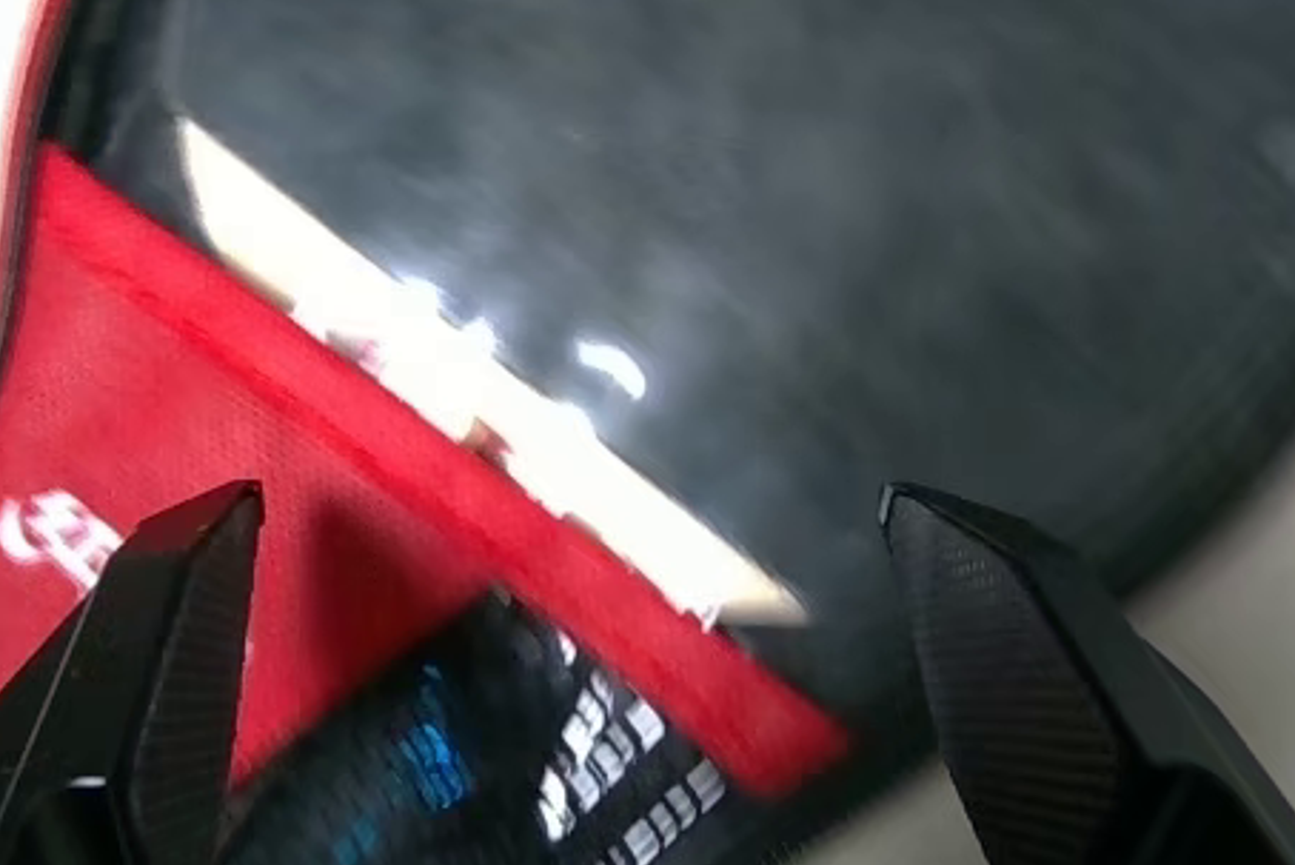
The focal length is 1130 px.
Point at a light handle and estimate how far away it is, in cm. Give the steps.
Location: (375, 301)
Edges: (183, 165), (781, 618)
Apparent size = √((781 - 183)² + (618 - 165)²) = 750 px
True size ≈ 11.1 cm
Depth = focal length × true size / apparent size = 1130 × 11.1 / 750 = 16.7 cm
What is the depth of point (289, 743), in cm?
15.9
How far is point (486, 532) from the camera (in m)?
0.156
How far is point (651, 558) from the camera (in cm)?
15.3
